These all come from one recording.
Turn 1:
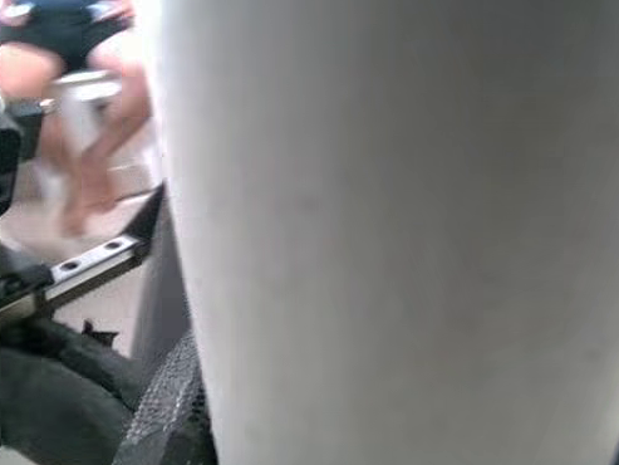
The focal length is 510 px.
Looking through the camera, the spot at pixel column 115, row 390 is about 5.5 in away.
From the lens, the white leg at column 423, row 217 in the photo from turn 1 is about 1.8 in away.
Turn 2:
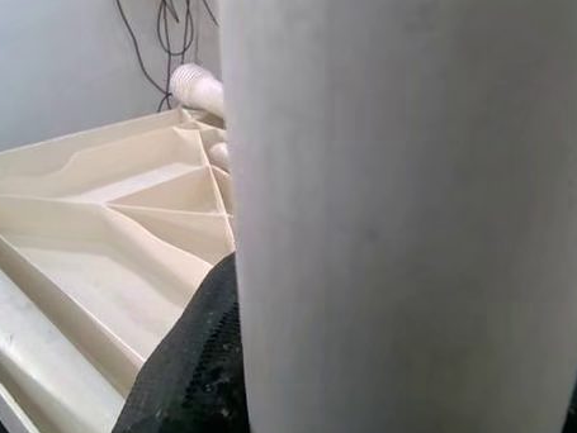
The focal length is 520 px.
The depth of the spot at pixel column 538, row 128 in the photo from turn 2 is 1.8 in.
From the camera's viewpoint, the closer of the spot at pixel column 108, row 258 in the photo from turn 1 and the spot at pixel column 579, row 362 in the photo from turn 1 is the spot at pixel column 579, row 362 in the photo from turn 1.
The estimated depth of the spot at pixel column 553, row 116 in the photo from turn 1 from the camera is 1.6 in.
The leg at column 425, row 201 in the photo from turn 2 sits 1.9 in from the camera.
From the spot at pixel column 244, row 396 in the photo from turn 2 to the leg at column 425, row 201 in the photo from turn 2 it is 1.2 in.
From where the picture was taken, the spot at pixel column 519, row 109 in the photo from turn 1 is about 1.6 in away.
